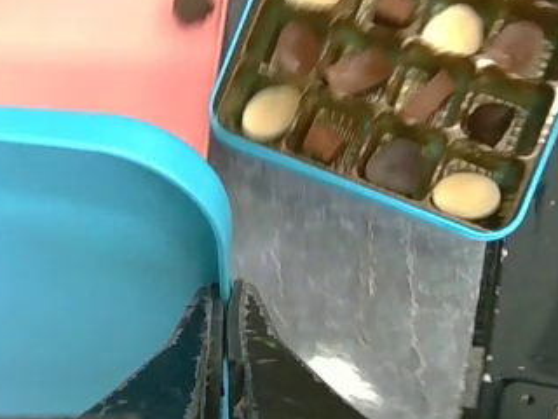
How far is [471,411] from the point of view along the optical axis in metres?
0.417

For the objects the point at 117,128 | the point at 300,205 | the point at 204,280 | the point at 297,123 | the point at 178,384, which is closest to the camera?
the point at 178,384

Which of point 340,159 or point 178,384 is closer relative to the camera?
point 178,384

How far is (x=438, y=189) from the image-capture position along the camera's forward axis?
0.411 m

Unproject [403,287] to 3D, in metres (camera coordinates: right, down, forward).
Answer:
(0.076, 0.048, 0.427)

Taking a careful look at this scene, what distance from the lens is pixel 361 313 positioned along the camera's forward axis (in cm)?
43.0

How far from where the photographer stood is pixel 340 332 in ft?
1.413

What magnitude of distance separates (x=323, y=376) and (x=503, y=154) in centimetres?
17.1

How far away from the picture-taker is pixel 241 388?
9.0 cm

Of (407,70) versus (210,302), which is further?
(407,70)

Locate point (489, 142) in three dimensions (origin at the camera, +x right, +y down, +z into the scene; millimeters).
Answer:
(122, -39, 407)

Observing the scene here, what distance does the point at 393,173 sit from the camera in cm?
41.2

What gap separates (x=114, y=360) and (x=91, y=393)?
17 mm

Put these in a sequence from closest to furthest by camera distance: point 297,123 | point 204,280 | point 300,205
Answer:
point 204,280 → point 297,123 → point 300,205

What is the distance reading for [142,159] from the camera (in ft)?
0.363

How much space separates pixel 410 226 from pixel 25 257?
0.319 m

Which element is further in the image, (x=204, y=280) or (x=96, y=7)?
(x=96, y=7)

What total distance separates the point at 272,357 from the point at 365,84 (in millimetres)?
337

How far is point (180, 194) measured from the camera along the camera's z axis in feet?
0.410

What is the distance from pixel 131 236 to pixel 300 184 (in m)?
0.310

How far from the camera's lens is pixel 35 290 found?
5.75 inches

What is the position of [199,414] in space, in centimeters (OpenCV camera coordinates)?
(-1.0, 2.5, 8.2)

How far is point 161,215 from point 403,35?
1.025 ft
